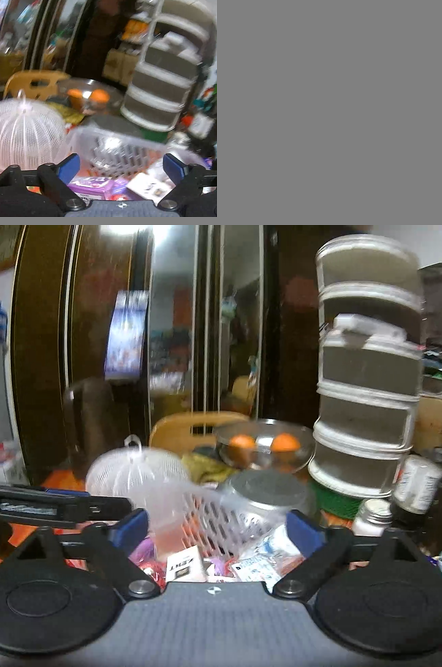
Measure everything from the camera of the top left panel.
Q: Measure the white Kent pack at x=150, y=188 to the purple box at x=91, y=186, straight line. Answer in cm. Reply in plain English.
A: It comes to 9.6 centimetres.
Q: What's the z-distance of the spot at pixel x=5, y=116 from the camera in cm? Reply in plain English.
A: The camera is 28.6 centimetres from the spot at pixel x=5, y=116.
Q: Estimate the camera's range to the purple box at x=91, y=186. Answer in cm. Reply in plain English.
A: It's roughly 19.2 centimetres from the lens.
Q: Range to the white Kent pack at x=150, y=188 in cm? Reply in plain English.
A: It's about 22.1 centimetres away.
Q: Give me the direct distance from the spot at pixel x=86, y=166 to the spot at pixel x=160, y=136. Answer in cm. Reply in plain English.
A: Looks like 35.5 centimetres.
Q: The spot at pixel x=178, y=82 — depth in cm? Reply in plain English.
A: Roughly 51.7 centimetres from the viewpoint.
